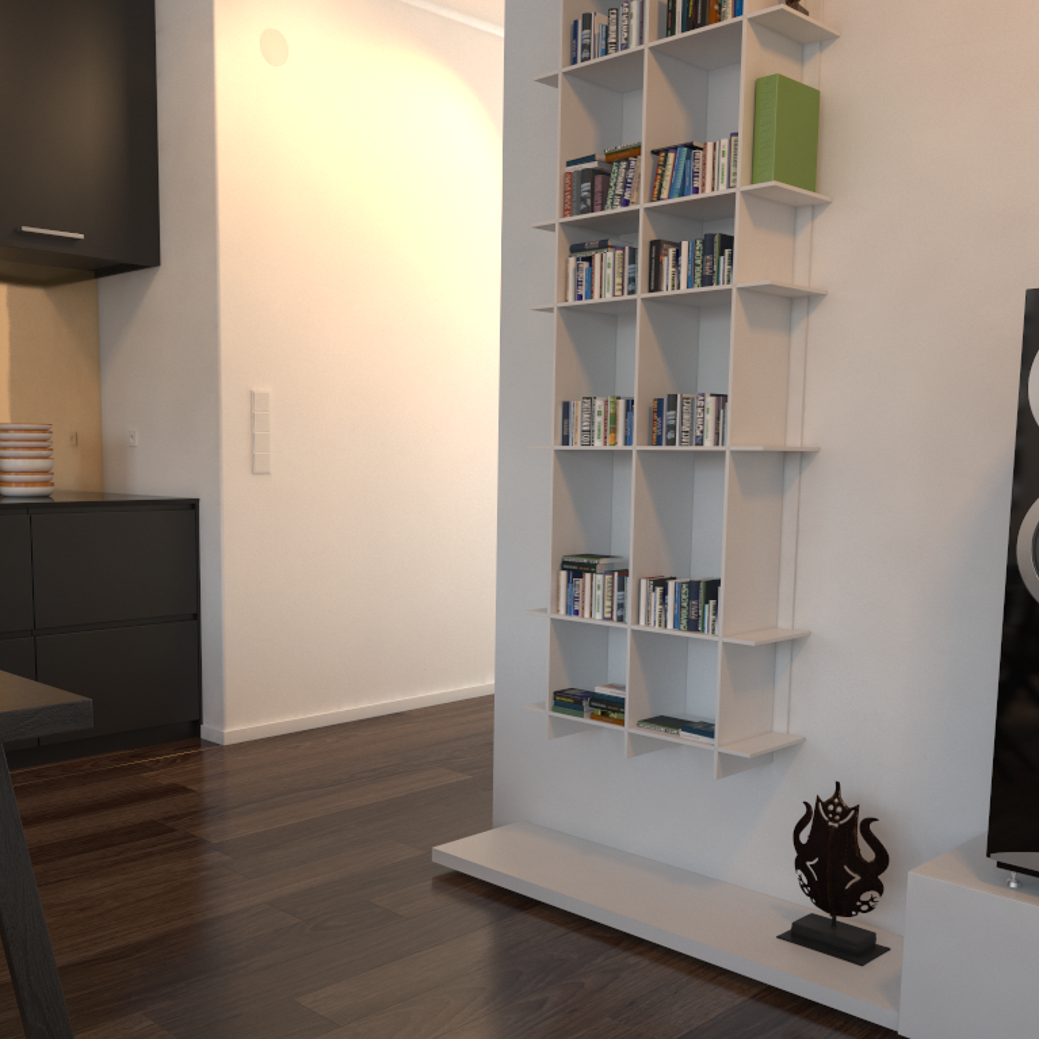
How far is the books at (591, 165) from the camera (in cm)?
273.2
